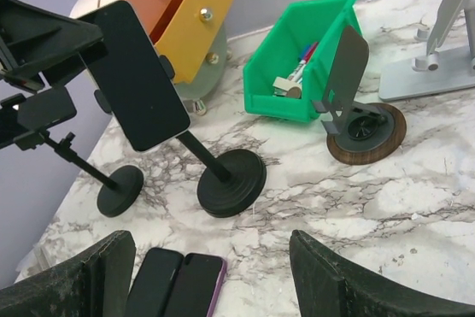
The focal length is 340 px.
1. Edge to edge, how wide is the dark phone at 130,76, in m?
0.068
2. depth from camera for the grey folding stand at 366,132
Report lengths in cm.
40.6
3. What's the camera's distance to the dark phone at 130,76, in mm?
343
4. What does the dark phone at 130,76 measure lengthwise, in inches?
5.7
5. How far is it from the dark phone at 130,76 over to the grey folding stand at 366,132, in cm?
28.1
